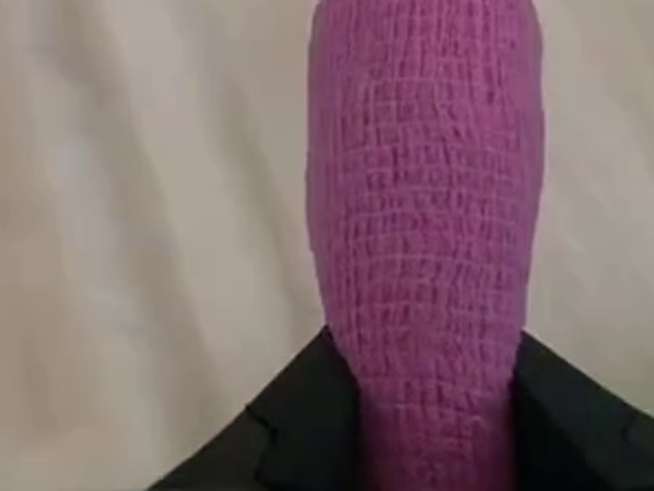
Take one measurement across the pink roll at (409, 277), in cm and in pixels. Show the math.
Actual size ≈ 2.6 cm
Opposite edges: (317, 276), (526, 280)
Size in pixels = √((526 − 317)² + (280 − 276)²) = 209 px
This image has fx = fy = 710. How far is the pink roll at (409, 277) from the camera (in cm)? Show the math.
Depth = focal length × actual size / size in pixels = 710 × 2.6 / 209 = 8.8 cm
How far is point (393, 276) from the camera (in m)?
0.081
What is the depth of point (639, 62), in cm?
26.6
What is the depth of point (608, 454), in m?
0.065
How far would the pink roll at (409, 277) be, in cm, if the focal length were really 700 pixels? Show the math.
Depth = focal length × actual size / size in pixels = 700 × 2.6 / 209 = 8.7 cm
